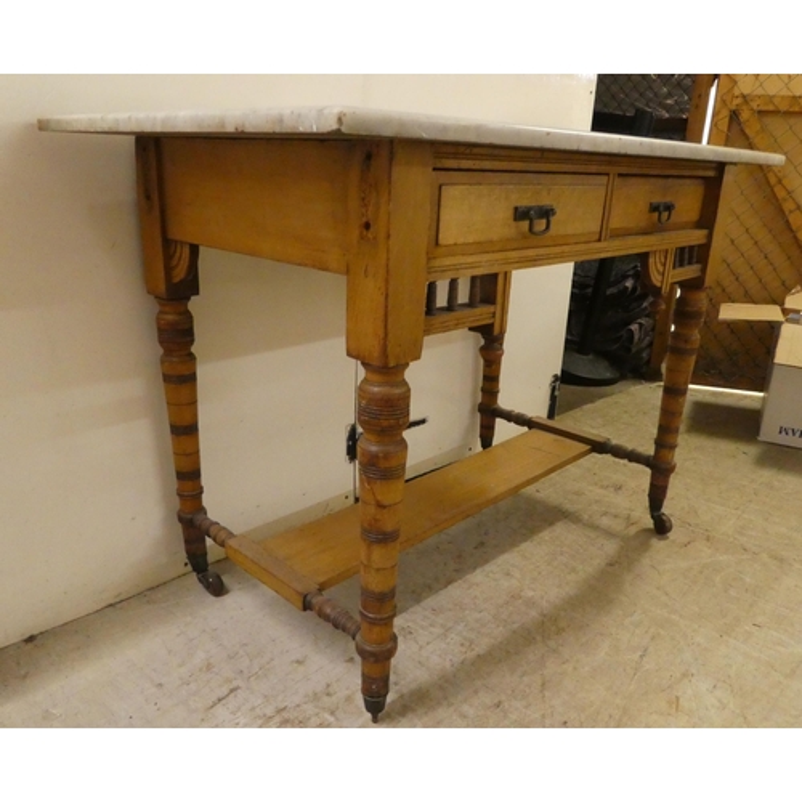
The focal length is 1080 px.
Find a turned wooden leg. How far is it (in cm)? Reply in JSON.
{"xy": [379, 522], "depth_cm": 158.3}
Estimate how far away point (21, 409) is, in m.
1.762
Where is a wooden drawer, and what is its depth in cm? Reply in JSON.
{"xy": [514, 193], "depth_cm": 157.5}
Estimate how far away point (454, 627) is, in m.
1.960
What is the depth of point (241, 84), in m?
1.902
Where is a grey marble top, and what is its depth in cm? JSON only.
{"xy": [392, 125], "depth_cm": 129.6}
